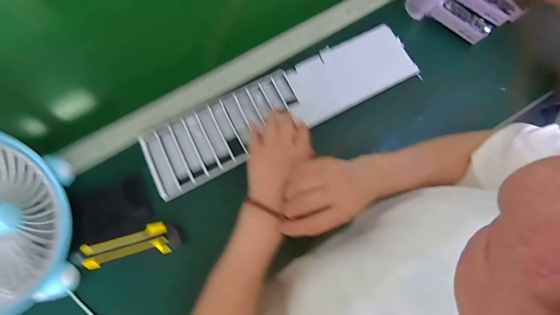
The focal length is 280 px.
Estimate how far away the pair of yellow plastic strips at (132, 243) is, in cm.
40.7
